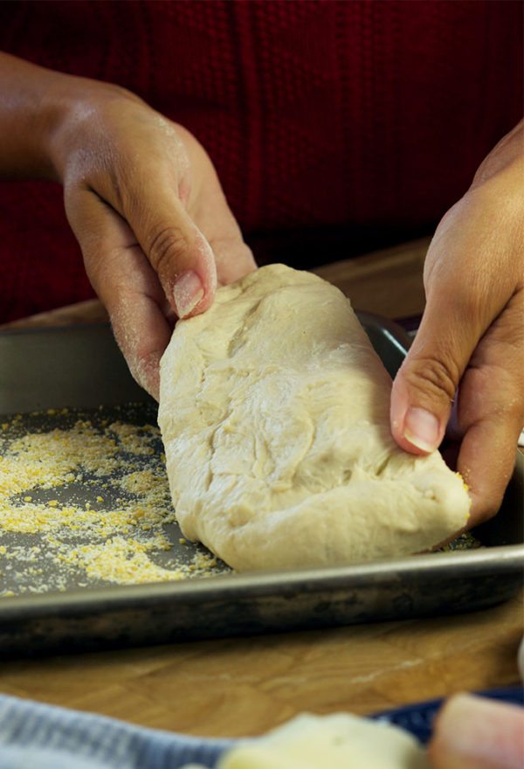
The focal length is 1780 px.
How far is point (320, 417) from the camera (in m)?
0.596
